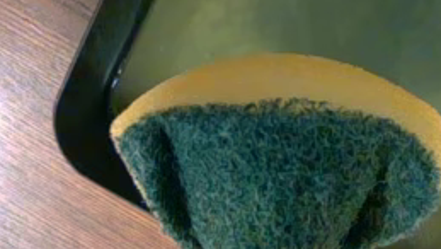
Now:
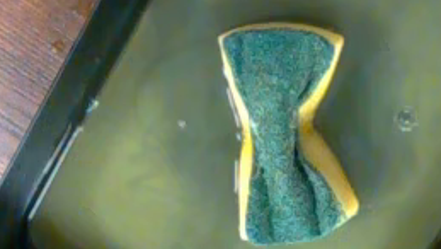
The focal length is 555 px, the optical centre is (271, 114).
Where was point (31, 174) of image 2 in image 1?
[107, 55]
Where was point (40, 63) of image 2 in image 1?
out of view
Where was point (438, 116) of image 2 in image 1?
out of view
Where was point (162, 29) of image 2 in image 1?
out of view
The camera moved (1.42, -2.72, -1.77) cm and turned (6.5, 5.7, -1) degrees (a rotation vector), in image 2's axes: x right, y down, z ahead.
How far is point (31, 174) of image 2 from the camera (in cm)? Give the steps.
Match in image 1: (107, 55)
Lens distortion: small
With the camera's turn undone = (107, 55) rotated by (-6.5, -5.7, 1) degrees = (47, 114)
Disparity in y = 114 - 174 = -60 px
Pixels from centre = 114 - 114 = 0 px
Depth = (focal length * move down - pixels from centre * move ahead) / disparity = (555 * (-2.72) - 0 * (-1.77)) / (-60) = (-1509.6 - 0) / (-60) = -1509.6 / (-60) = 25.2 cm
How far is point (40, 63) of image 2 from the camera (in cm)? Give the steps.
Match in image 1: out of view, so can't triangulate
Depth by eye ≈ 26.0 cm
